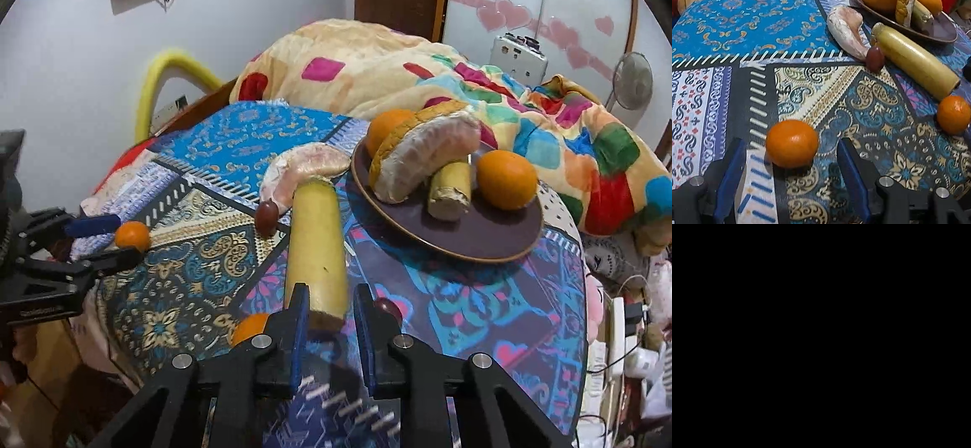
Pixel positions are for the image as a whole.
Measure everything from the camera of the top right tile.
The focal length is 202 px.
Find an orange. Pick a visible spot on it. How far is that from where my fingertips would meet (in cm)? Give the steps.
Where the fingertips would meet: pixel (792, 143), depth ≈ 13.1 cm
Orange: pixel (791, 143), depth ≈ 11.5 cm
Ahead = object depth − fingertip depth = 11.5 − 13.1 = -1.6 cm
Right of the fingertips ≈ 0.0 cm
Down from the fingertips ≈ -0.4 cm
Straight-line distance = √(ahead² + right² + down²) = √((-1.6)² + 0.0² + (-0.4)²) = 1.6 cm
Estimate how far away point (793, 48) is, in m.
0.211
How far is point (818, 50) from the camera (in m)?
0.211
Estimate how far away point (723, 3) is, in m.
0.272
